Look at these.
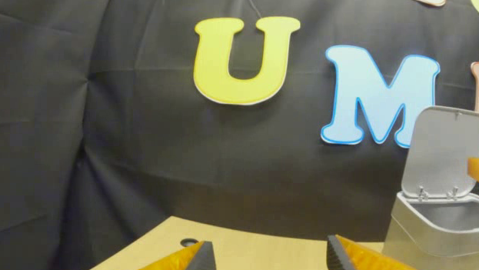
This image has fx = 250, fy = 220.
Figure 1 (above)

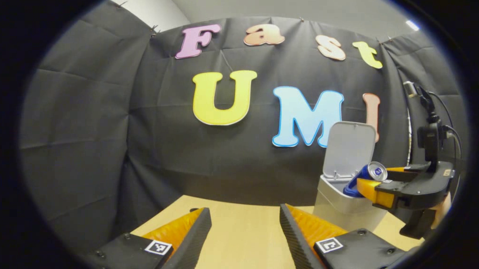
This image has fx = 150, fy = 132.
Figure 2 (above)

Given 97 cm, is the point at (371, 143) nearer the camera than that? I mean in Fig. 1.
yes
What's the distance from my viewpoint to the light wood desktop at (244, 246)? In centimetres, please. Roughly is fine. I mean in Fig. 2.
41 cm
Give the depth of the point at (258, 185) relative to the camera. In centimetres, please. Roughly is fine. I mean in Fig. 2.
76 cm
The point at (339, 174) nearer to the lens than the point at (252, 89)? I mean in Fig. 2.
yes
